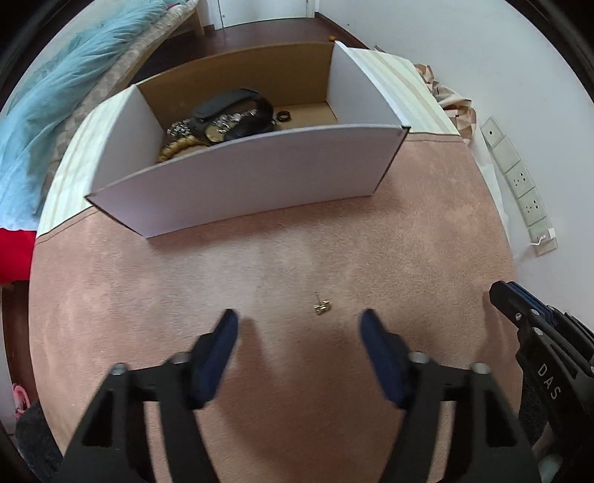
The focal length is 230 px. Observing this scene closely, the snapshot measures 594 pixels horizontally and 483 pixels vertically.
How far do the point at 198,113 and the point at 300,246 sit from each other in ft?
0.37

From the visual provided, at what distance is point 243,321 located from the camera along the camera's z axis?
0.14m

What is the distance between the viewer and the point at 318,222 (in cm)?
15.5

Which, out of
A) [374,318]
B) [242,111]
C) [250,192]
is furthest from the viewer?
[242,111]

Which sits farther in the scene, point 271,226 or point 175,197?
point 271,226

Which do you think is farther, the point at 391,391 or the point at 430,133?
the point at 430,133

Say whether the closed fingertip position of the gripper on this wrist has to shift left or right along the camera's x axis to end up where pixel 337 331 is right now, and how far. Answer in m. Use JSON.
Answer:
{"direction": "right", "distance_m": 0.024}

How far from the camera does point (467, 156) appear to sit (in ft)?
0.60

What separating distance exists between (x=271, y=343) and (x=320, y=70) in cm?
22.1

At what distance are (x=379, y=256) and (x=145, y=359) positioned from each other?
0.600 ft

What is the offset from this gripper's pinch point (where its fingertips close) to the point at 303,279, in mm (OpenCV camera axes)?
(3, -17, 12)

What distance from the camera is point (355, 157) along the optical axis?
114mm

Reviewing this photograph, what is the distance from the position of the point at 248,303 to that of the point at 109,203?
0.11 metres

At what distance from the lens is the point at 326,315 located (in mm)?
136

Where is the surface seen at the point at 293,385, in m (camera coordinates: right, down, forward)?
(-0.003, 0.082, 0.123)

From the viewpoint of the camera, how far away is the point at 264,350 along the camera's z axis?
13.0 cm

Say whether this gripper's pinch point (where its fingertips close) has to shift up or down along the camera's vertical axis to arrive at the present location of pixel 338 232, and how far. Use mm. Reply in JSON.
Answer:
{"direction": "up", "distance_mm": 48}

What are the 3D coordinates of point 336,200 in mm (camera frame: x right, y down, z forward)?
(27, -37, 160)

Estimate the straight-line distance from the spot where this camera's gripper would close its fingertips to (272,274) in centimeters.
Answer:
2.9

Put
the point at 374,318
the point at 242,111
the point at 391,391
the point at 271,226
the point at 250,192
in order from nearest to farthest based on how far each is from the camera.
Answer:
1. the point at 391,391
2. the point at 374,318
3. the point at 250,192
4. the point at 271,226
5. the point at 242,111

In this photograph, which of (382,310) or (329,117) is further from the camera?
(329,117)

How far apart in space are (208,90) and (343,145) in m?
0.14

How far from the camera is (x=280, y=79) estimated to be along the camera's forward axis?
6.23 inches

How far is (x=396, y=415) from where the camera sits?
0.12 metres

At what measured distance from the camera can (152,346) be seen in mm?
127

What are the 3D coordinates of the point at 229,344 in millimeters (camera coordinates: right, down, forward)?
(-33, 44, 99)

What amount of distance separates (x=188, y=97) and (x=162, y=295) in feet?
0.55
